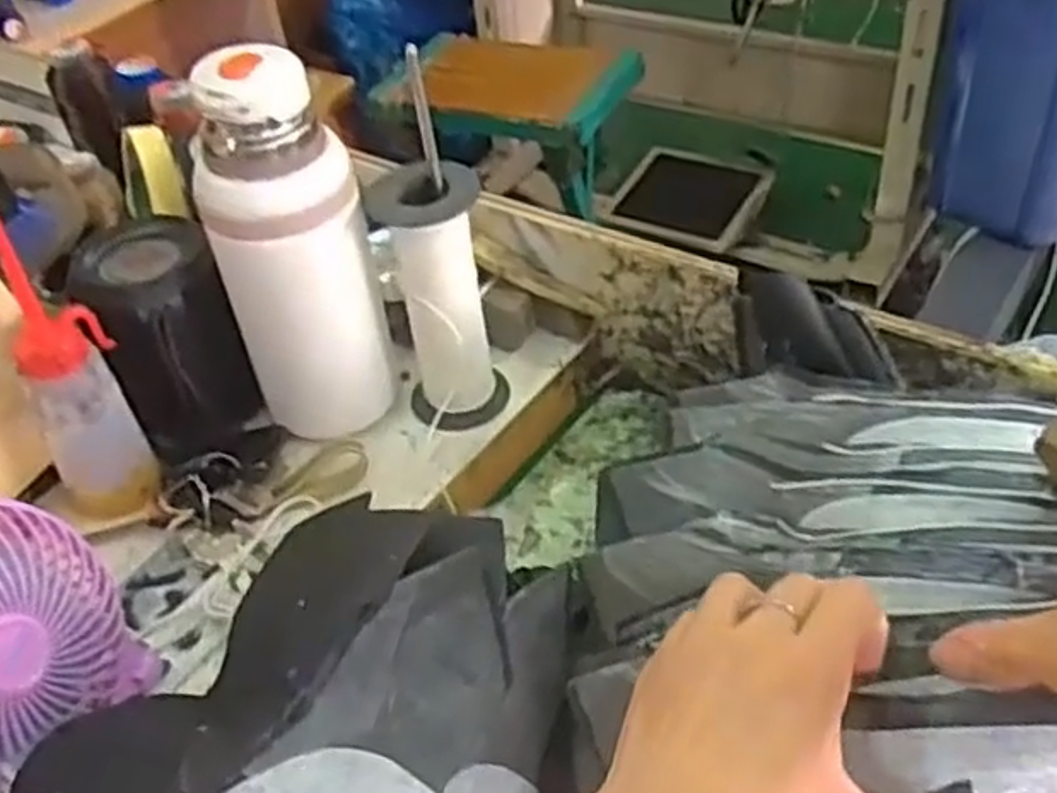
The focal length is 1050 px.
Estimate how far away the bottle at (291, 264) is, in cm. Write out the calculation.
Edges: (226, 47), (356, 435)
True span ≈ 22.0 cm
Span in the image = √((356 − 226)² + (435 − 47)²) = 409 px
Distance = focal length × true span ÷ span in the image = 1050 × 22.0 ÷ 409 = 56.5 cm
